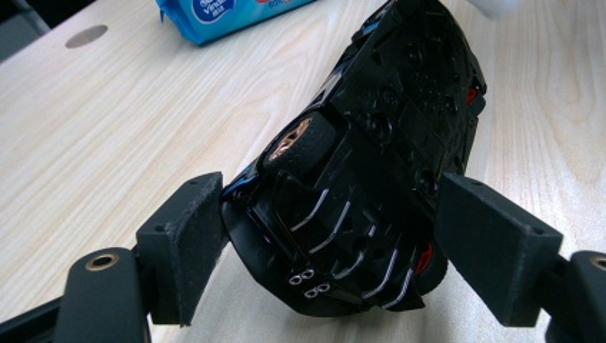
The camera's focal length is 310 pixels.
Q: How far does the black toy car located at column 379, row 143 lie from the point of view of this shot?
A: Looking through the camera, the black toy car located at column 379, row 143 is about 3.5 in away.
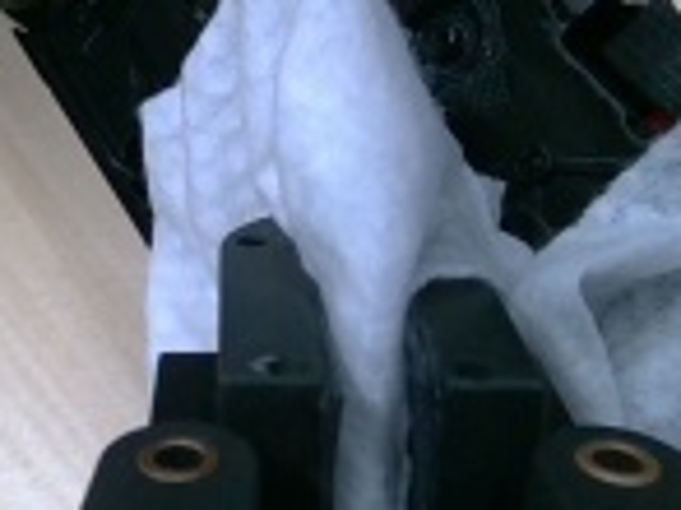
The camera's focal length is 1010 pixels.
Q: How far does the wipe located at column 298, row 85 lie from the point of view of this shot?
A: Looking through the camera, the wipe located at column 298, row 85 is about 3.5 in away.
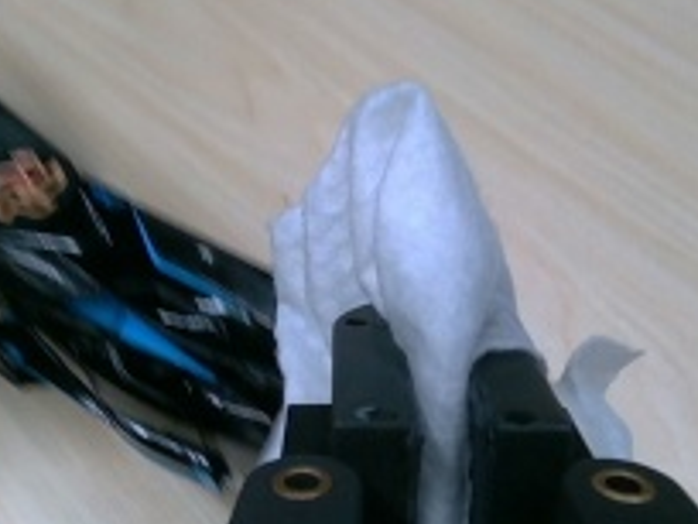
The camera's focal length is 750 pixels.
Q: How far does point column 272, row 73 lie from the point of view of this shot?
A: Looking through the camera, point column 272, row 73 is about 10.6 in away.
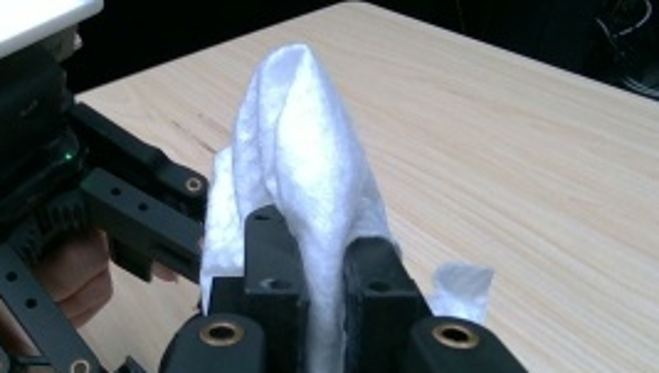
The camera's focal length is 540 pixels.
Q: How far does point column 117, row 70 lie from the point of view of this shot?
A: Looking through the camera, point column 117, row 70 is about 36.4 in away.
